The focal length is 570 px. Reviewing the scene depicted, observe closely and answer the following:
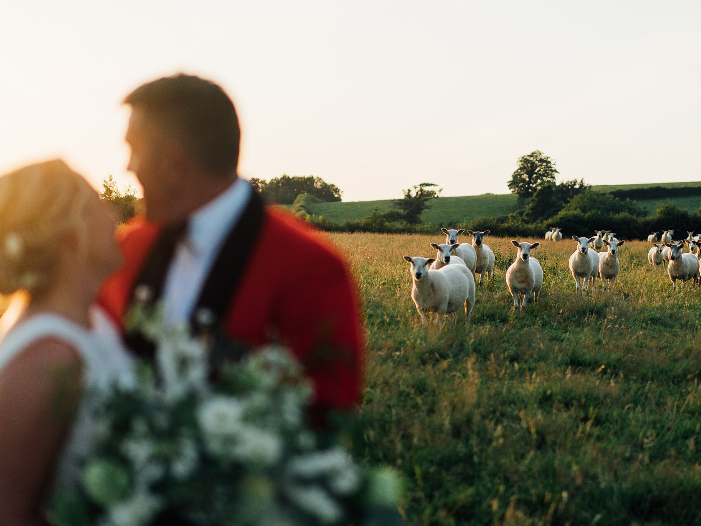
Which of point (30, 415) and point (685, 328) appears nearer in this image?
point (30, 415)

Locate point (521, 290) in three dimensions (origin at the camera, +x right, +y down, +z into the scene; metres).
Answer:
(3.82, 0.62, 12.37)

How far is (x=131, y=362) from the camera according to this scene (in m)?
1.82

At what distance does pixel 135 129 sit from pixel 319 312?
87 cm

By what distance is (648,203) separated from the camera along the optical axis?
65284 millimetres

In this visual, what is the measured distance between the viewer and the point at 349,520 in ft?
4.77

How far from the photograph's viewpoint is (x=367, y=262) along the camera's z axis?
17.5 meters

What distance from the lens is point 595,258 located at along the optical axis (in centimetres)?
1649

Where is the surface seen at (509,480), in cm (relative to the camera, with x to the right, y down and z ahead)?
(122, 166, 426)

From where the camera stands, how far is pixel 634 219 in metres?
47.3

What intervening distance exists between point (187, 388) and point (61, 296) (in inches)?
22.8

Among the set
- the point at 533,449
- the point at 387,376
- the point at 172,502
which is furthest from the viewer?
the point at 387,376

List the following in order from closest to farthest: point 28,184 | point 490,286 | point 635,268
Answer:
point 28,184
point 490,286
point 635,268

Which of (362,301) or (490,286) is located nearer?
(362,301)

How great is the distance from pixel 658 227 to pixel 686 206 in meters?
22.2

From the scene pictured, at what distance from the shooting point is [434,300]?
384 inches

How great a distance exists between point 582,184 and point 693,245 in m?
45.2

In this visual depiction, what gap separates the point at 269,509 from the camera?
1.29 meters

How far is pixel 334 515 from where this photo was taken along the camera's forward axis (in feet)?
4.18

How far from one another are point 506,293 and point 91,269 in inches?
491

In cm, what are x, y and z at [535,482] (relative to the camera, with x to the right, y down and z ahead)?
(140, 166, 420)

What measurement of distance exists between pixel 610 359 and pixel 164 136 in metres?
7.07

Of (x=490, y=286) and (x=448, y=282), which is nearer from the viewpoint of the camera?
(x=448, y=282)
